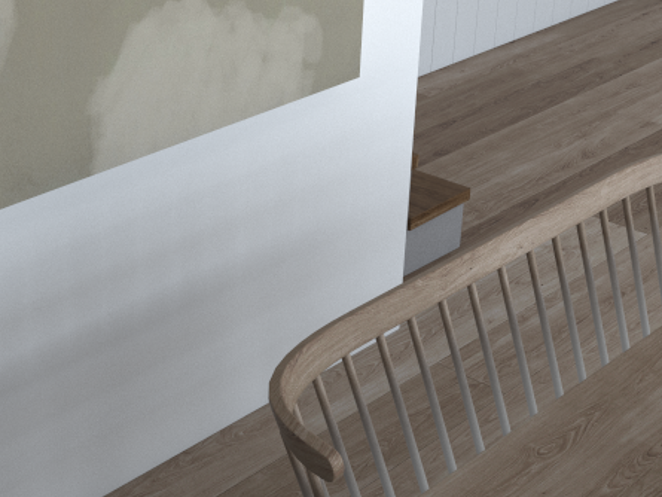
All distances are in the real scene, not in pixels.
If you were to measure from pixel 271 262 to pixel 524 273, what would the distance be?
3.63 feet

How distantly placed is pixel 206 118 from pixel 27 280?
0.49 meters

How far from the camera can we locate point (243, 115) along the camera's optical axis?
2740 millimetres

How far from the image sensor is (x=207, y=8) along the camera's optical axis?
2.55m

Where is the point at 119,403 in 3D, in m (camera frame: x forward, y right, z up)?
(2.82, -0.45, -0.34)

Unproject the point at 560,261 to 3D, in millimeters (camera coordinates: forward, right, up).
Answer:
(2396, 393, -20)

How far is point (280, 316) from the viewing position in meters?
3.17

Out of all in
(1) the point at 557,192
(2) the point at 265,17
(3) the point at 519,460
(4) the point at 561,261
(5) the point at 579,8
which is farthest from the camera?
(5) the point at 579,8

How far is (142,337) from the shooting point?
2.80m

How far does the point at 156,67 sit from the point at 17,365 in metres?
0.64

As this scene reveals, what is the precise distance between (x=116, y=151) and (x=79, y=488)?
78 centimetres

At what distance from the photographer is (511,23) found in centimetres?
592

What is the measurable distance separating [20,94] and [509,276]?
78.8 inches

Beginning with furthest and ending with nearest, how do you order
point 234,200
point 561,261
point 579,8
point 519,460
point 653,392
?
point 579,8 → point 234,200 → point 561,261 → point 653,392 → point 519,460

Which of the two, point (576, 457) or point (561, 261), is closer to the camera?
point (576, 457)

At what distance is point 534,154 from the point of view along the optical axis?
15.7ft

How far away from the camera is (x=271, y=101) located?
2.80 metres

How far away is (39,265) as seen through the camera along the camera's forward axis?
2.50 meters

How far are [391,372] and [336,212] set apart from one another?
1.19m

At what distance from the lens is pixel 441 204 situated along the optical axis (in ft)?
12.8

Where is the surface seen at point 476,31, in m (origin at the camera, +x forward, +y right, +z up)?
(5.73, 0.61, 0.92)

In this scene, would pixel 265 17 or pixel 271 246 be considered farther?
pixel 271 246

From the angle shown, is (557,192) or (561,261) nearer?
(561,261)
